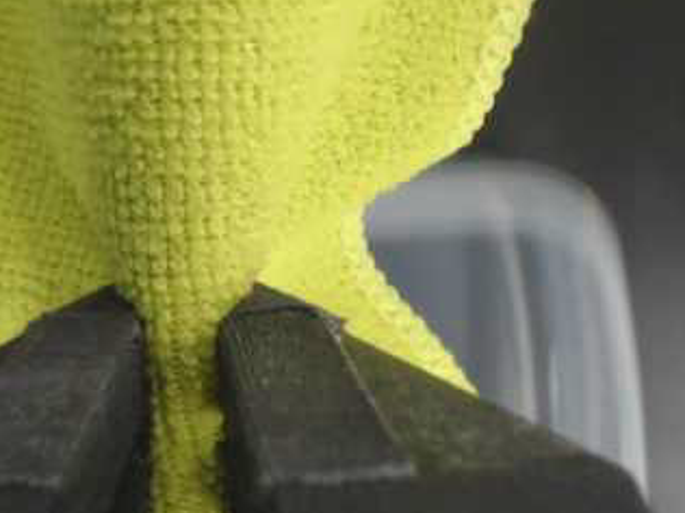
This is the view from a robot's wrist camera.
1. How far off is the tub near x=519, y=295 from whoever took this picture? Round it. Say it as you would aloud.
fifteen inches
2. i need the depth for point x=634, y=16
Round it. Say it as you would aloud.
fifteen inches
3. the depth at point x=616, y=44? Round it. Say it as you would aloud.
fifteen inches
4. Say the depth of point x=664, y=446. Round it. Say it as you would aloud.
fifteen inches
